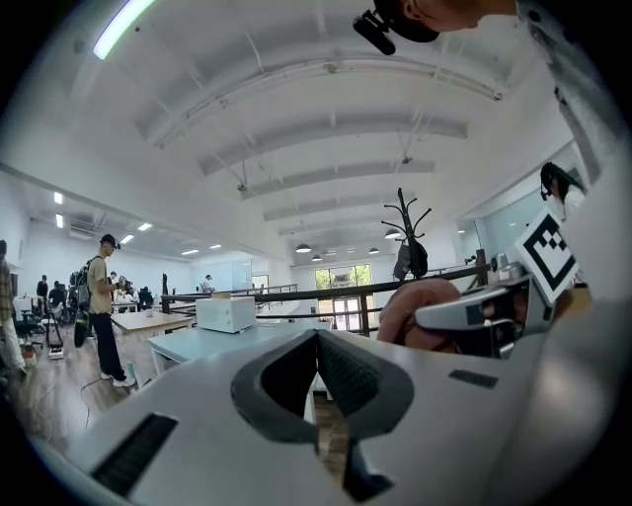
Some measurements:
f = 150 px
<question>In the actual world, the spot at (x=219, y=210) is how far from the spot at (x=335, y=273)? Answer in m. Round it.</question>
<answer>4.8 metres</answer>
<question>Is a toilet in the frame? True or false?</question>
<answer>false</answer>
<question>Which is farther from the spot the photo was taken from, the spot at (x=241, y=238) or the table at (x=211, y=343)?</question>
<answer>the spot at (x=241, y=238)</answer>
